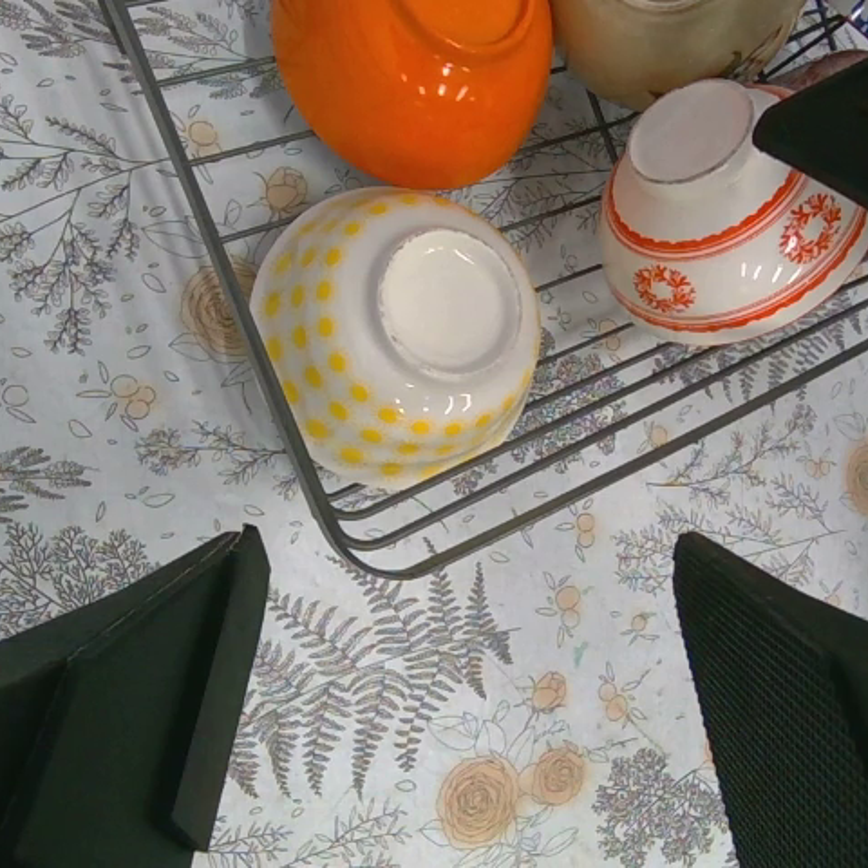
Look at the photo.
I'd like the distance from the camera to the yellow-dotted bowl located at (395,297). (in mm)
261 millimetres
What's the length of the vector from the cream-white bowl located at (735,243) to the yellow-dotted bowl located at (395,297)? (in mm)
127 millimetres
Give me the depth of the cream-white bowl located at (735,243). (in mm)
285 millimetres
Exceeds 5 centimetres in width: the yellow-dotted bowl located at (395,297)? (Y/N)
Y
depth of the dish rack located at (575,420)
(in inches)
14.8 inches
